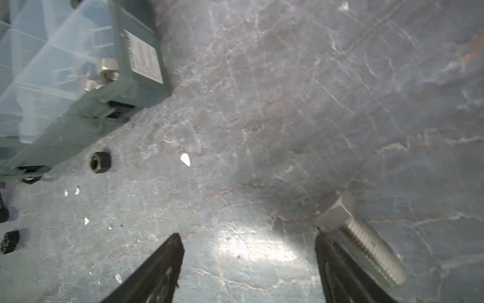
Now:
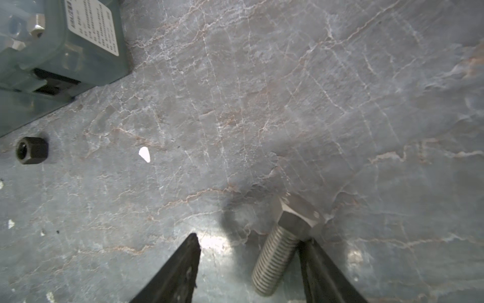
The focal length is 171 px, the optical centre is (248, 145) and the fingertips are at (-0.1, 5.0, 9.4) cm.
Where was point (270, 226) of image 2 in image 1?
[292, 213]
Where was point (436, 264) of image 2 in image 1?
[445, 241]
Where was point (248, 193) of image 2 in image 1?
[271, 186]
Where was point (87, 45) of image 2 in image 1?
[142, 79]
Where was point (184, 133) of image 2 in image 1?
[216, 140]
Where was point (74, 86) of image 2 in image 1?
[131, 110]
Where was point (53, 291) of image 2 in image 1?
[120, 273]
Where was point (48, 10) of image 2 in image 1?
[119, 59]
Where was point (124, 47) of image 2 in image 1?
[165, 75]
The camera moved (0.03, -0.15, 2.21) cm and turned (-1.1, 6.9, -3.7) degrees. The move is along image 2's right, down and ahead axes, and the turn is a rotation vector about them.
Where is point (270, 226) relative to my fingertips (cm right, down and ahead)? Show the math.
Same point in image 1: (292, 213)
Lens distortion: small
With the camera's turn undone = (292, 213) rotated by (1.1, -6.9, 3.7) degrees = (266, 210)
Disparity in y = 210 - 226 = -16 px
Pixels from centre = 210 - 145 = 65 px
Depth = (focal length * move down - pixels from centre * move ahead) / disparity = (171 * (-0.15) - 65 * 2.21) / (-16) = (-25.65 - 143.65) / (-16) = -169.3 / (-16) = 10.6 cm
Right of the camera ~ 1.3 cm
Down from the camera ~ 4.7 cm
From the fingertips = (right, down, depth) - fingertips = (1.3, 4.7, 10.6) - (-0.1, 5.0, 9.4) = (1.4, -0.3, 1.2) cm
Between the fingers? maybe
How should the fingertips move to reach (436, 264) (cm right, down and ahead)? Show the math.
Same point in image 1: (445, 241)
Lens distortion: small
With the camera's turn undone = (445, 241) rotated by (1.1, -6.9, 3.7) degrees = (396, 236)
Disparity in x = 396 - 436 = -40 px
Pixels from centre = 396 - 248 = 148 px
Depth = (focal length * move right - pixels from centre * move ahead) / disparity = (171 * 0.03 - 148 * 2.21) / (-40) = (5.13 - 327.08) / (-40) = -321.95 / (-40) = 8.0 cm
Right of the camera ~ 8.8 cm
Down from the camera ~ 5.3 cm
From the fingertips = (right, down, depth) - fingertips = (8.8, 5.3, 8.0) - (-0.1, 5.0, 9.4) = (8.9, 0.3, -1.4) cm
Between the fingers? no
